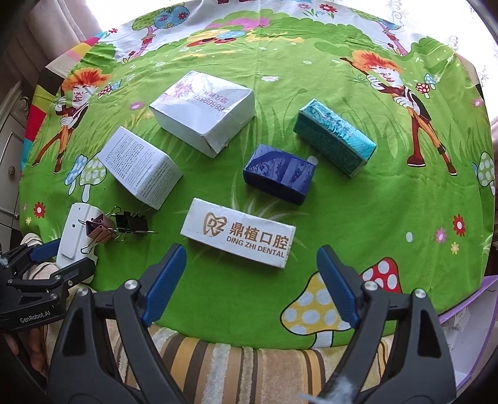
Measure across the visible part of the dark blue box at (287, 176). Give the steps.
True size ≈ 4.7 cm
Edge pixels: (248, 162), (309, 185)
Apparent size = √((309 - 248)² + (185 - 162)²) = 65 px
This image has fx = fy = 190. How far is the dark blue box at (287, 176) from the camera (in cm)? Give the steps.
Depth = focal length × true size / apparent size = 190 × 4.7 / 65 = 13.7 cm
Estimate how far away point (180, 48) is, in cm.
27.0
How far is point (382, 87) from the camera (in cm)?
20.0
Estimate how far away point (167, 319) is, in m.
0.123
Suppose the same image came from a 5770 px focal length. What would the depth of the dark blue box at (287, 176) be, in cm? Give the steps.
Depth = focal length × true size / apparent size = 5770 × 4.7 / 65 = 417.2 cm
